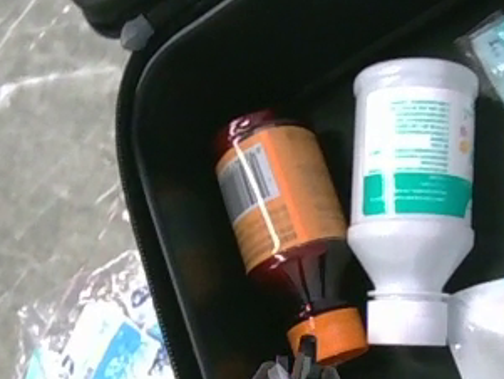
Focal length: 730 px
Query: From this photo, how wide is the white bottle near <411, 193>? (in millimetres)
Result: about 41 mm
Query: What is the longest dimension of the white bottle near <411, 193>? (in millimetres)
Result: about 98 mm
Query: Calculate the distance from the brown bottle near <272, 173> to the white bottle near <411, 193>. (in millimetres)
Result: about 57 mm
